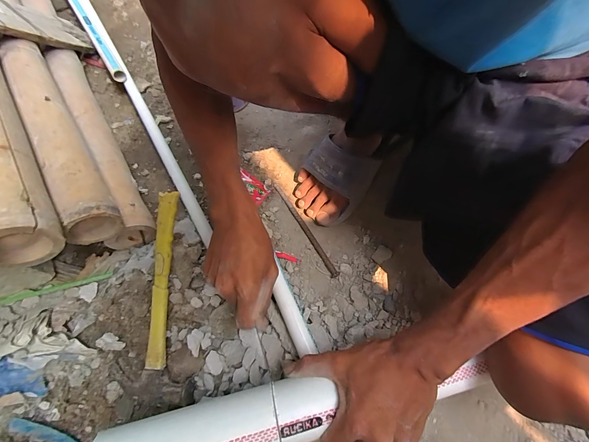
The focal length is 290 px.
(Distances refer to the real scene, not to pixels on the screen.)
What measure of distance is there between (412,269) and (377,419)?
0.812ft

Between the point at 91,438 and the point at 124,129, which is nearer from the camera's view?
the point at 91,438

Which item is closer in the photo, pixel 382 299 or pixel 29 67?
pixel 382 299

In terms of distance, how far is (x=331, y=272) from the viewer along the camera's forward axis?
45.5 centimetres

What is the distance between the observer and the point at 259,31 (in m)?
0.16

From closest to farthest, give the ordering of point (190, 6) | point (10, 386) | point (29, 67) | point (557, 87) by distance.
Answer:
point (190, 6)
point (557, 87)
point (10, 386)
point (29, 67)

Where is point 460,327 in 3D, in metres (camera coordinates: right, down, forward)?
(0.139, 0.088, 0.238)

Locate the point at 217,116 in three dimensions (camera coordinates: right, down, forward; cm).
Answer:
(-9.4, -12.8, 34.8)

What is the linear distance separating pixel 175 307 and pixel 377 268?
305 millimetres

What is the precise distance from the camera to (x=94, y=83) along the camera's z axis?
2.181ft

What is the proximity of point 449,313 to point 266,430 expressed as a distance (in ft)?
0.66

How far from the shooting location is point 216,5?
0.14m

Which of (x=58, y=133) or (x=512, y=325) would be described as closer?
(x=512, y=325)

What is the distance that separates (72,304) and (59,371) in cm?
8.5

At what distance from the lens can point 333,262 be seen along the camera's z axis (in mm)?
466

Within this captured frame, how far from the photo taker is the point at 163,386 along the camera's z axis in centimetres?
37.6

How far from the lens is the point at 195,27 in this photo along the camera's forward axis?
15.0cm

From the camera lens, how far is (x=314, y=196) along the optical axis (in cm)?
48.9

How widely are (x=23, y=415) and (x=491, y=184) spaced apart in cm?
62.8

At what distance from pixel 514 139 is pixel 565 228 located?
13.9cm

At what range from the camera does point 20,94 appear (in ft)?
1.46

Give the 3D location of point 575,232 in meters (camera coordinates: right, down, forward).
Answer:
(0.189, 0.007, 0.187)

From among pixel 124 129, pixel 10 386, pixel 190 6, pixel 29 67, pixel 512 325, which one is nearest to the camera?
pixel 190 6
